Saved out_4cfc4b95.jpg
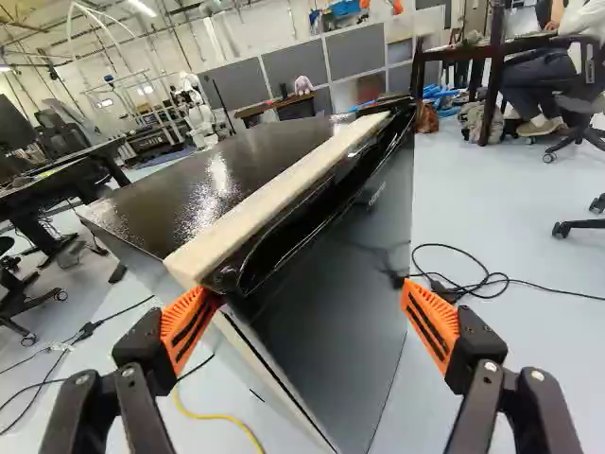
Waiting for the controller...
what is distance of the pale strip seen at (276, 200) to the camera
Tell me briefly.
It's roughly 0.22 metres from the lens.

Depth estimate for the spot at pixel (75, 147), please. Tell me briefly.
1.85 metres or so.

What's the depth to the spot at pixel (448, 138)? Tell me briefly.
It's 2.37 metres away.

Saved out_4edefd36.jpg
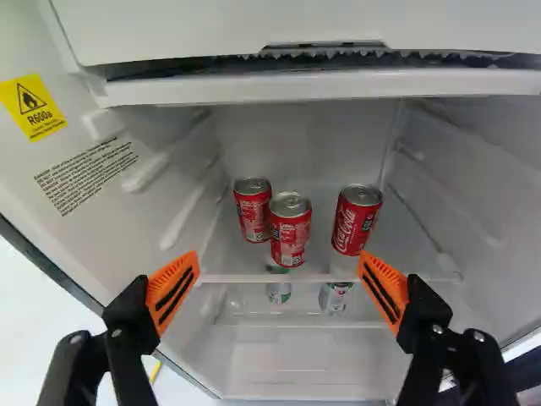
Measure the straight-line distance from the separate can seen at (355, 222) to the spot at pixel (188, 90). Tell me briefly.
They're about 0.24 metres apart.

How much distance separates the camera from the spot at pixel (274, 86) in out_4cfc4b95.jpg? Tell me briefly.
I'd say 3.01 metres.

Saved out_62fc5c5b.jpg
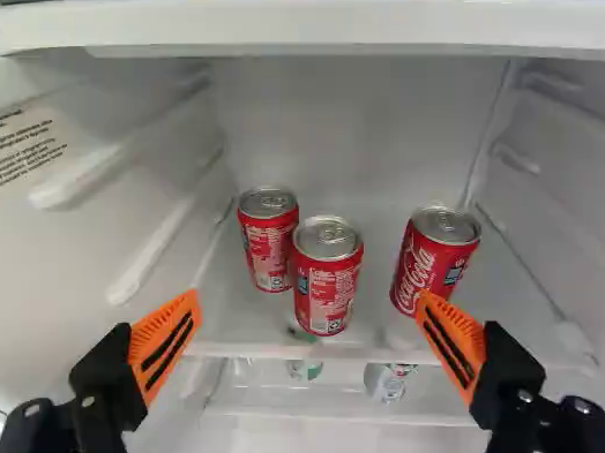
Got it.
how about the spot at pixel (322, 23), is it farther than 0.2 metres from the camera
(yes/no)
no

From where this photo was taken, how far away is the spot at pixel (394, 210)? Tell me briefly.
I'd estimate 0.44 metres.

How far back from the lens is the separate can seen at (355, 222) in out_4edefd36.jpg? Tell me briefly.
Around 0.27 metres.

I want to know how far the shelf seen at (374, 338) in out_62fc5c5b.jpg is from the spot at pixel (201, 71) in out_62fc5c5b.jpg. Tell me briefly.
Around 0.36 metres.

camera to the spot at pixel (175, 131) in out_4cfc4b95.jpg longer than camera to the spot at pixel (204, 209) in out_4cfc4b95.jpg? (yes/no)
yes

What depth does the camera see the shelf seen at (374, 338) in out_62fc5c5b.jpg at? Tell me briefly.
I'd say 0.29 metres.

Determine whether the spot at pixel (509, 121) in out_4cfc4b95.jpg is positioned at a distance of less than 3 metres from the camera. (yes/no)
yes

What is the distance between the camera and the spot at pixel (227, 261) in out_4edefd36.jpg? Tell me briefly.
About 0.40 metres from the camera.

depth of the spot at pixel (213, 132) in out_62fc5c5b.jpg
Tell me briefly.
I'd estimate 0.36 metres.

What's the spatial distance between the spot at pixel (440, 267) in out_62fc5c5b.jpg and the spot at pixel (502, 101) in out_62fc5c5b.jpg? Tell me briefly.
0.27 metres

